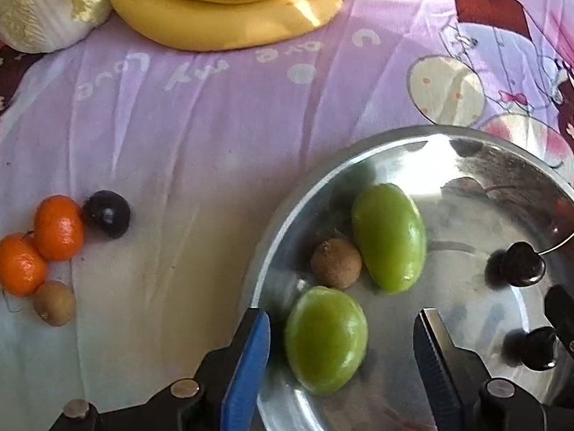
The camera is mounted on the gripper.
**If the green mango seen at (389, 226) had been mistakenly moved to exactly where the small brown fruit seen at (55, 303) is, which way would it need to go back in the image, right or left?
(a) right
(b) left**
a

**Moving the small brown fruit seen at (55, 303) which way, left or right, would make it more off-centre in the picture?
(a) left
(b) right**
a

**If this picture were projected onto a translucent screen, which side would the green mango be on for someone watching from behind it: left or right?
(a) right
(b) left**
b

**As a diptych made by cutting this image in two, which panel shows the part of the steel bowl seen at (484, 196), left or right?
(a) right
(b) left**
a

